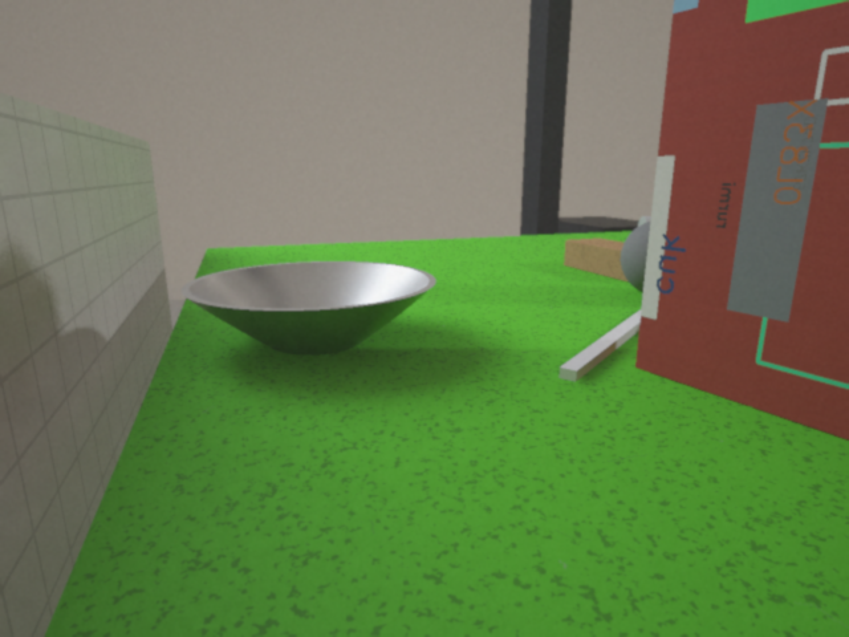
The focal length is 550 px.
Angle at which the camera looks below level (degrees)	15
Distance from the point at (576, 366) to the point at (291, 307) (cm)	20.1
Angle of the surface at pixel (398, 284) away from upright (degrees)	49
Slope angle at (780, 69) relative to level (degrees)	90
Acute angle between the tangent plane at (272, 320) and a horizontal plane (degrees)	42
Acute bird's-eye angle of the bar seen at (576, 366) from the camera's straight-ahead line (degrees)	36
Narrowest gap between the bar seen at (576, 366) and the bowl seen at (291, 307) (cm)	8.6
